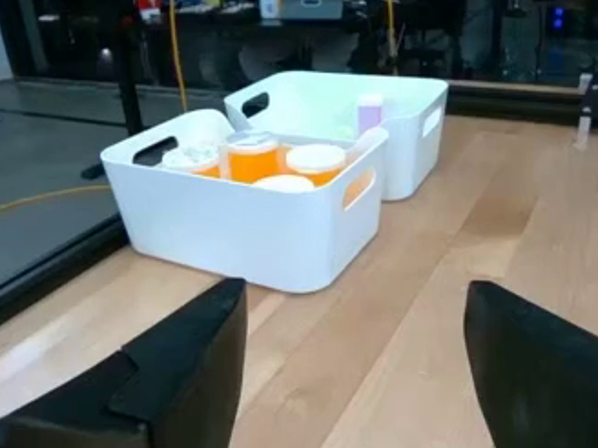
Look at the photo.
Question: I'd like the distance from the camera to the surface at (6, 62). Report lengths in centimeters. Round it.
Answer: 465 cm

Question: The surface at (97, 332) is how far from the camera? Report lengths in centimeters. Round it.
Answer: 39 cm

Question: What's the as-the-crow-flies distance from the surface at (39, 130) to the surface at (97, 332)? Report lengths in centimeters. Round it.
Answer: 391 cm

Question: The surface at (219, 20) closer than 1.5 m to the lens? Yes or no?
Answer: no

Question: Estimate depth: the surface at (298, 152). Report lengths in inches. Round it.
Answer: 19 in

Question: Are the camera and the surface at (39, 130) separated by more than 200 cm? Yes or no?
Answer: yes

